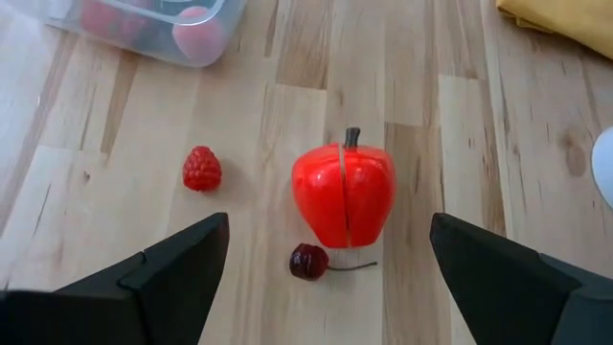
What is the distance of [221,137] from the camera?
0.204 meters

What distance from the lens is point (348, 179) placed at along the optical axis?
0.156 meters

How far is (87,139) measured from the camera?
7.51 inches

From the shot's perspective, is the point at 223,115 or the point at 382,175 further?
the point at 223,115

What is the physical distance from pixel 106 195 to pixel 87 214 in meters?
0.014

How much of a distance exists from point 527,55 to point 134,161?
0.318 meters

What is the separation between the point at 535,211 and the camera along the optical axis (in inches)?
8.63

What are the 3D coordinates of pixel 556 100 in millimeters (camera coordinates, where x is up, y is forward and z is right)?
(62, 252, 204)

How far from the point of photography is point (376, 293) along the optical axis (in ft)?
0.614

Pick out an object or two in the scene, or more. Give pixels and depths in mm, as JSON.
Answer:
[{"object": "red apple-like toy", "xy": [342, 195], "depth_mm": 156}, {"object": "small red berry", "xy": [202, 168], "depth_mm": 179}, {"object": "dark cherry", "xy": [308, 261], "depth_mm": 173}]

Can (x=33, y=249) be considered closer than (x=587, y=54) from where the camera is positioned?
Yes

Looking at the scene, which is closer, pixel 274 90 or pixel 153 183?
pixel 153 183

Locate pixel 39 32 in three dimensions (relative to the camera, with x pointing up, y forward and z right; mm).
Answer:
(98, 210, -183)

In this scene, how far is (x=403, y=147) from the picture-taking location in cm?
22.0

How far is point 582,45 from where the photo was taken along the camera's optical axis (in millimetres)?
274

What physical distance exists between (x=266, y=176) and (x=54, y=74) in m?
0.155

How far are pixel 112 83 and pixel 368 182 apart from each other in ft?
0.589

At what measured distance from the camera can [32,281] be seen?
16.4 cm
